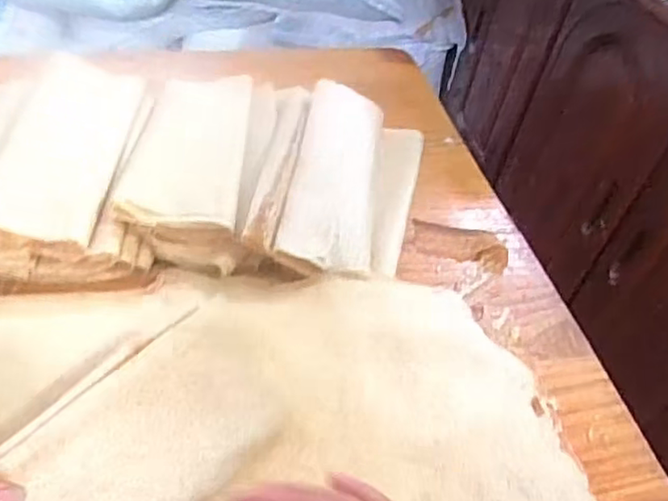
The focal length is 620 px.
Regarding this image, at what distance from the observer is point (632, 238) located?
912mm

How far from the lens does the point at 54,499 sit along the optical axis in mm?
341

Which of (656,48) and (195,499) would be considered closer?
(195,499)

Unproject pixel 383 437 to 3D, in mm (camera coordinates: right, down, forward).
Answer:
(36, 136, 443)

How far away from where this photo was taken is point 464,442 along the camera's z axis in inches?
17.83

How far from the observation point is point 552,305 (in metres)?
0.604

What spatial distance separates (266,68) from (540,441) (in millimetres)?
631

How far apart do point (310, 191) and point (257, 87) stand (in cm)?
21.9

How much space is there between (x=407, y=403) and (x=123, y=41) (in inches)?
43.61

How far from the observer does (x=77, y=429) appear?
0.357 meters

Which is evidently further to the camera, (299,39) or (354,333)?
(299,39)

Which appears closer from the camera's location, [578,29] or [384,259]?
[384,259]

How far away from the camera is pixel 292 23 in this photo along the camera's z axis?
1.345m

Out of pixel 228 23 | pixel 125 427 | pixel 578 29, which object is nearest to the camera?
pixel 125 427

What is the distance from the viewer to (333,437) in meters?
0.431

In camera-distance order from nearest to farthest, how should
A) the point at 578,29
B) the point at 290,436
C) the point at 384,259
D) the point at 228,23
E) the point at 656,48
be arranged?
1. the point at 290,436
2. the point at 384,259
3. the point at 656,48
4. the point at 578,29
5. the point at 228,23

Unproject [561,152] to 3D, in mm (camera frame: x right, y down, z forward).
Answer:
(380, -162, 1066)

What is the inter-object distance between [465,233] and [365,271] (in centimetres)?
14.9

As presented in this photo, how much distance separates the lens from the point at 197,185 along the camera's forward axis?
599mm

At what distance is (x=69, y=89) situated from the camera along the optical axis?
0.698 m

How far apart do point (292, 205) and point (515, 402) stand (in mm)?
262

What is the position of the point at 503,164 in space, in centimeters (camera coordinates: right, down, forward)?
(33.5, -16.7, 125.7)

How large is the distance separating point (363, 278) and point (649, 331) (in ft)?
1.752
